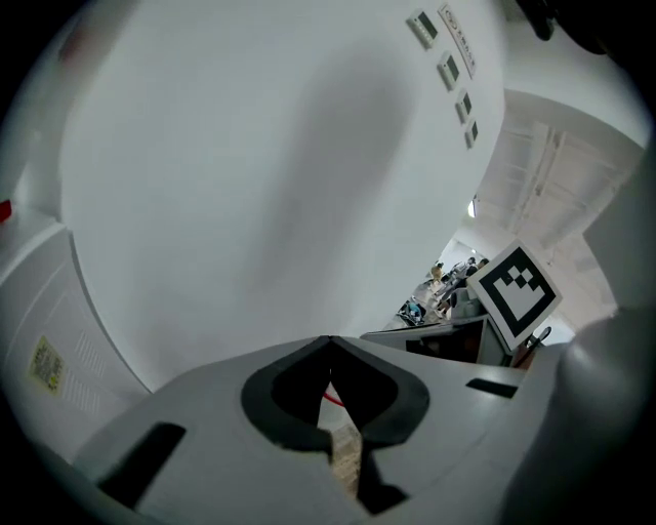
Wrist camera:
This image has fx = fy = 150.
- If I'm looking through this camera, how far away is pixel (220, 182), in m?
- approx. 0.177 meters
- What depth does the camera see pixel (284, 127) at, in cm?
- approx. 17.6 centimeters
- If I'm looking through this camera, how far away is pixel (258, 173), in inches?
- approx. 7.8 inches
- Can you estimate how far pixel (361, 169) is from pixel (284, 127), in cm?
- approx. 16.0 centimeters
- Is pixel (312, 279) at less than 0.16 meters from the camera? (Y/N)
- N
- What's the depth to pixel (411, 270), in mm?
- approx. 634 millimeters
